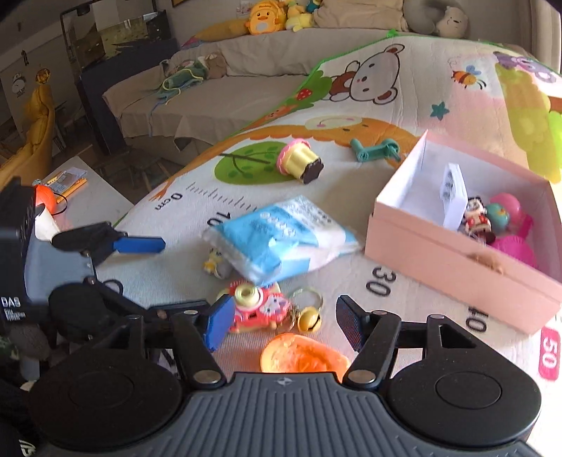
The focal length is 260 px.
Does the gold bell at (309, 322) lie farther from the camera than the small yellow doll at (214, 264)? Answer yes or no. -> no
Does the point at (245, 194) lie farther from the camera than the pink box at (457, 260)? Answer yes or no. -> yes
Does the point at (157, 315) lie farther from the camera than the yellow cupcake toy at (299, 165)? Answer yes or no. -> no
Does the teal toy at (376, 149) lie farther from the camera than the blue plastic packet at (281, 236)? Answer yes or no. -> yes
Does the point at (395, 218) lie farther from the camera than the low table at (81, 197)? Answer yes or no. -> no
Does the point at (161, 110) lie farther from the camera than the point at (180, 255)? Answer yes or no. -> yes
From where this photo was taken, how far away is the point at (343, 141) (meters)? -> 0.422
